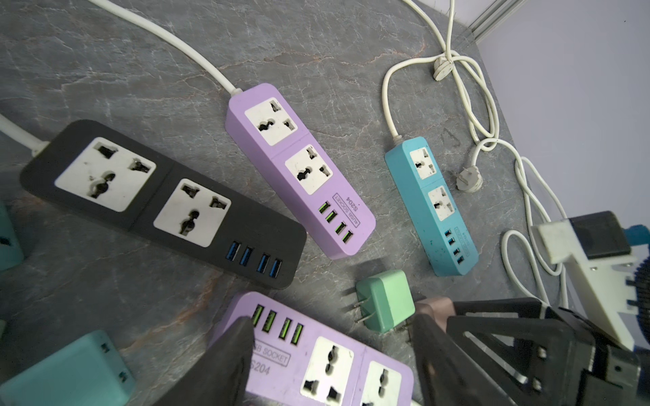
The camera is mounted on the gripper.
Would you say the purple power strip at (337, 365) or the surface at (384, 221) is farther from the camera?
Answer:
the surface at (384, 221)
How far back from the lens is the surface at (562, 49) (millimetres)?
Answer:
475 millimeters
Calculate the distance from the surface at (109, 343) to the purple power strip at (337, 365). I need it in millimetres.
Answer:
142 millimeters
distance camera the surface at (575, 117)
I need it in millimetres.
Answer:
466 millimeters
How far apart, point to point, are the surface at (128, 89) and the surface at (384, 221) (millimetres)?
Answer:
258 millimeters
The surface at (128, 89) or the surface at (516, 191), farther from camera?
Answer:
the surface at (516, 191)
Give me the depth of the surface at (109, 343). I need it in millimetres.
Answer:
133 millimeters
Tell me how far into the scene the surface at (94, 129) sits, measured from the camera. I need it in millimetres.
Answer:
138 millimeters
